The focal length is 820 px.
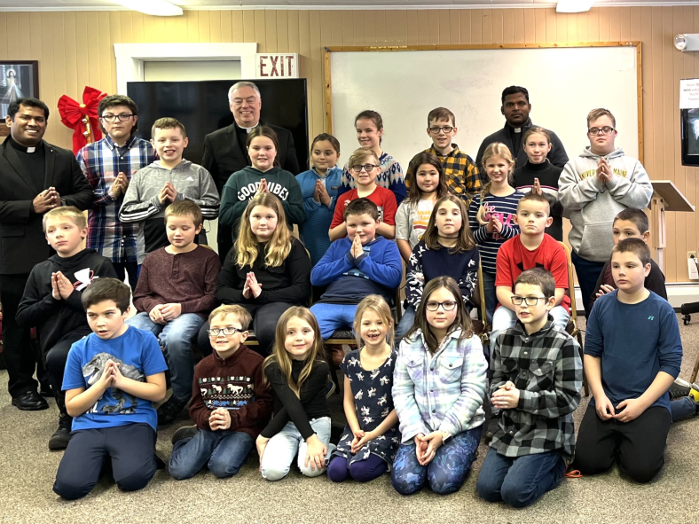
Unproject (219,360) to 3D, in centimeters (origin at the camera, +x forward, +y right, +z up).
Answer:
(314, -50, -38)

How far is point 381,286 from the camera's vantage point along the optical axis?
369 cm

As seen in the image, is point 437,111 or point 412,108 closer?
point 437,111

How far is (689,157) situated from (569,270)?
300cm

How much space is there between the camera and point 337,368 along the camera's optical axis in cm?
374

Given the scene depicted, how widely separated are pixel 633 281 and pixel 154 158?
2.52 meters

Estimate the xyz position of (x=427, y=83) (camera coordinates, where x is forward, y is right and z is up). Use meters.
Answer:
(6.22, 0.59, 1.35)

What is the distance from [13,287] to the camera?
388 centimetres

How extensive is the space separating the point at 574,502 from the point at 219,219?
217cm

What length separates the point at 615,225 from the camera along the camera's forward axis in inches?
135

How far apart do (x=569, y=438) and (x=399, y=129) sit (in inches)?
150

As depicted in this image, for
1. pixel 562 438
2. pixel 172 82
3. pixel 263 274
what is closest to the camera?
pixel 562 438

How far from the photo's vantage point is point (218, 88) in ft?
18.9

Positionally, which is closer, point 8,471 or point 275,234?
point 8,471

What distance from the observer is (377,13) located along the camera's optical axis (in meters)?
6.18

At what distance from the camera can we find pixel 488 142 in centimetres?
488

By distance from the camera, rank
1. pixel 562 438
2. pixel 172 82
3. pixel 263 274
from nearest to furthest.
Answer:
pixel 562 438
pixel 263 274
pixel 172 82

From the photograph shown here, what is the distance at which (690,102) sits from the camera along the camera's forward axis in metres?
5.94

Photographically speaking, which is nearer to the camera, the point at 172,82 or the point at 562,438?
the point at 562,438

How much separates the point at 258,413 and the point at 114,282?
73 centimetres

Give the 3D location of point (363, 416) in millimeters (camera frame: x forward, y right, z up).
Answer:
(3034, 51, -570)

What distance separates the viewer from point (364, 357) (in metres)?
3.06

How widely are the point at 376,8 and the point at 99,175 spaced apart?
283cm
